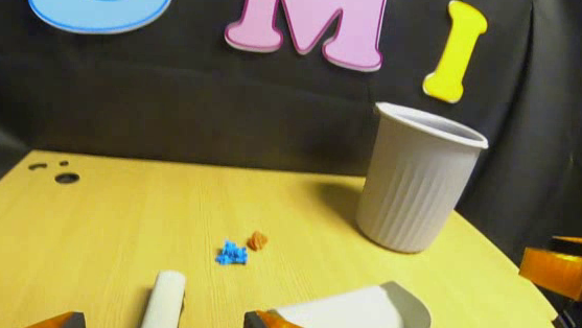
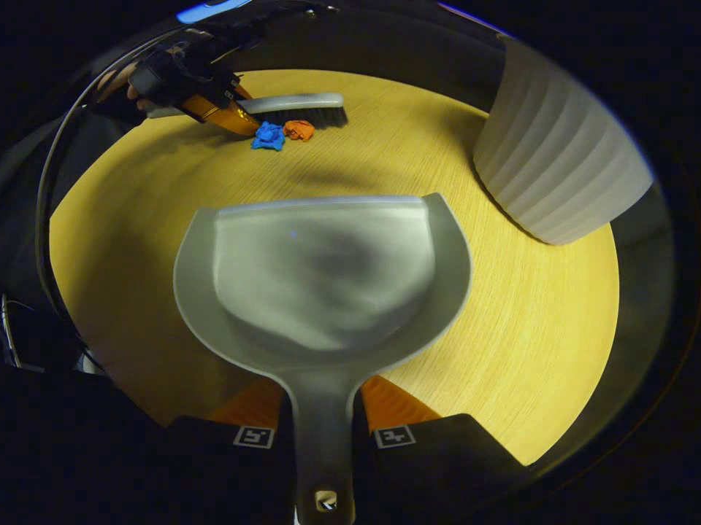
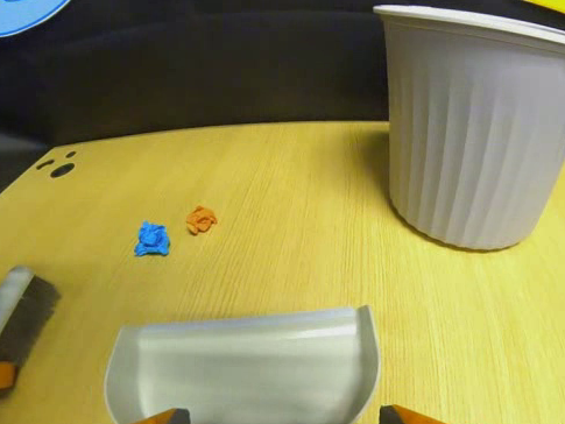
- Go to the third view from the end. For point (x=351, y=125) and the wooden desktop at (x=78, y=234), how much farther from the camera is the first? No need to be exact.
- 0.35 m.
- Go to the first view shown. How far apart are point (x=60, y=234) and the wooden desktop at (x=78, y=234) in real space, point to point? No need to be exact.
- 0.03 m.
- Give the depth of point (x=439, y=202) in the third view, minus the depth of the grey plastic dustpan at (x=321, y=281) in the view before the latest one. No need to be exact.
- 0.17 m.
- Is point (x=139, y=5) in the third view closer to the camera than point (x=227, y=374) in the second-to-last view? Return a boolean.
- False
